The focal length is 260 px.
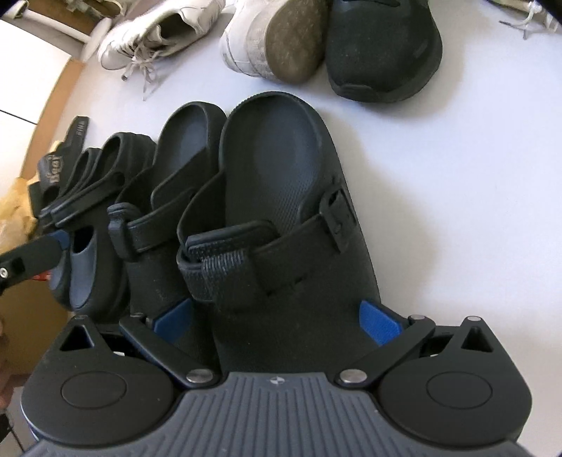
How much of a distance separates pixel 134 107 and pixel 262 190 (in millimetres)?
391

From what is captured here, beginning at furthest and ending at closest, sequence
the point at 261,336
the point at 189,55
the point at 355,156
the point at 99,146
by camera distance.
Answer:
the point at 99,146, the point at 189,55, the point at 355,156, the point at 261,336

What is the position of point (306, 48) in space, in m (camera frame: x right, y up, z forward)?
(0.026, 0.178, 0.198)

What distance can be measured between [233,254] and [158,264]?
0.095 meters

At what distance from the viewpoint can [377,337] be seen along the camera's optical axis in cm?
10.2

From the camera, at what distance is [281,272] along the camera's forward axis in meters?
0.108

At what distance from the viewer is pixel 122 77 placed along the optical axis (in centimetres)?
33.8

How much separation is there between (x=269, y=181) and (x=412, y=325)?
0.393ft

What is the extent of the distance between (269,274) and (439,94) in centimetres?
22.4

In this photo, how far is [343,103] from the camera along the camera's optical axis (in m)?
0.217

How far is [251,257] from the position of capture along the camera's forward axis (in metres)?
0.104

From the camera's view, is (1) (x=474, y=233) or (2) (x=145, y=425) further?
(1) (x=474, y=233)

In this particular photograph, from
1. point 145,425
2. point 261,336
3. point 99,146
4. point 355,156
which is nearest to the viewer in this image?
point 145,425

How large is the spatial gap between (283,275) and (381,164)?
0.143 metres

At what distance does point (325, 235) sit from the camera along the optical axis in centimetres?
11.7

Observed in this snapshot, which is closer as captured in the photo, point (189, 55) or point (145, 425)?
point (145, 425)

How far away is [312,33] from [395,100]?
0.348 ft

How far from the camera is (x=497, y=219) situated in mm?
150

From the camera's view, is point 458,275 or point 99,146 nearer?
point 458,275

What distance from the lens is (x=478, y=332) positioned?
65 mm

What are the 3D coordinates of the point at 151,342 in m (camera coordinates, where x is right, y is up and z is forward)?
(-0.038, -0.032, 0.068)

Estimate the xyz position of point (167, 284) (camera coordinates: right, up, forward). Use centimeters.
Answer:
(-7.9, -3.4, 17.1)

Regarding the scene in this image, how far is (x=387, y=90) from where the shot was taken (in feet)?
0.534
